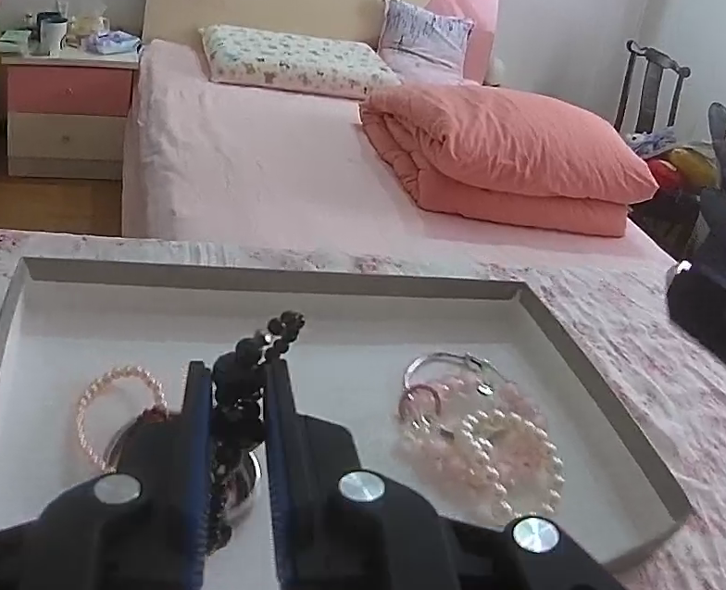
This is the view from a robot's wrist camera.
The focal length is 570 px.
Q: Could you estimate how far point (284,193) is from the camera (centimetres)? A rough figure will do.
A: 116 centimetres
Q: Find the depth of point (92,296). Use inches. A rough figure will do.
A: 11 inches
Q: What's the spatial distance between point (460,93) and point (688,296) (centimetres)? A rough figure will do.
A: 134 centimetres
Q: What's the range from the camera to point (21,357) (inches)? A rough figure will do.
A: 10 inches
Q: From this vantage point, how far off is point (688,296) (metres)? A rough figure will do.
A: 0.15 metres
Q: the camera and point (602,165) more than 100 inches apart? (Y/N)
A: N
